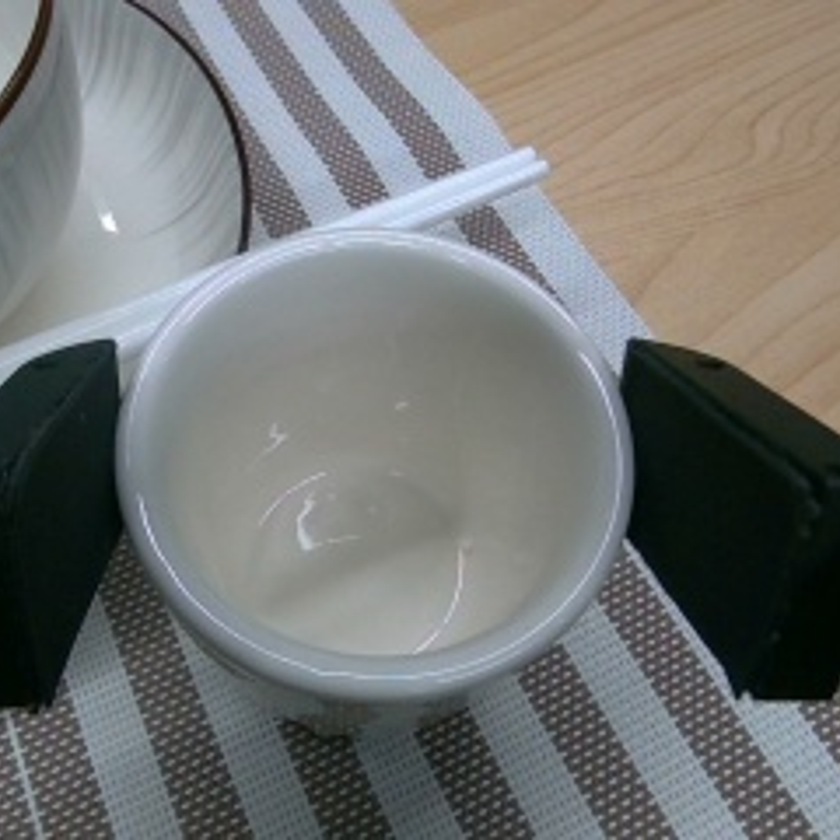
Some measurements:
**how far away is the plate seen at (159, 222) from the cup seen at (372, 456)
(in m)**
About 0.088 m.

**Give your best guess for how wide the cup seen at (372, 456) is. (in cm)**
About 6.3 cm.

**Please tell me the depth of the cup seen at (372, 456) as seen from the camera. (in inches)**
The cup seen at (372, 456) sits about 5.4 in away.

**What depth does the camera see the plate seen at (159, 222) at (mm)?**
186 mm.

